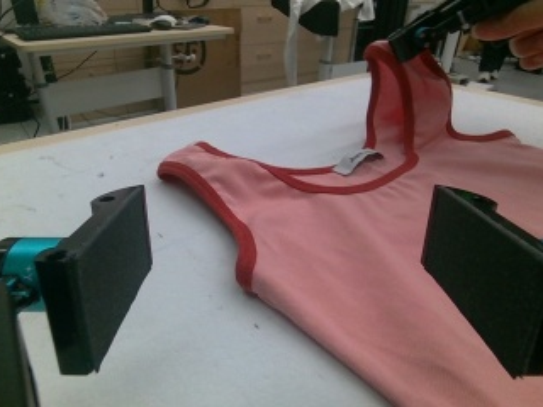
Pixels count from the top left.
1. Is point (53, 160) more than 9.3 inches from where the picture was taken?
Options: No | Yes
Yes
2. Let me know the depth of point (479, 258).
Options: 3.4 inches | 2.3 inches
3.4 inches
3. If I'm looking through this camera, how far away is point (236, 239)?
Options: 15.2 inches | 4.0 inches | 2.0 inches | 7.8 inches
7.8 inches
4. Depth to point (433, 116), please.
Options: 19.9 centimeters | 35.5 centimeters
35.5 centimeters
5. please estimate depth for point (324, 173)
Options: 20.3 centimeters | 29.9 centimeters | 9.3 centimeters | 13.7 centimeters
29.9 centimeters
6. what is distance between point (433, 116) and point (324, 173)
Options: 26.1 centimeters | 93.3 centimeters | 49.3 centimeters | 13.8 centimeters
13.8 centimeters
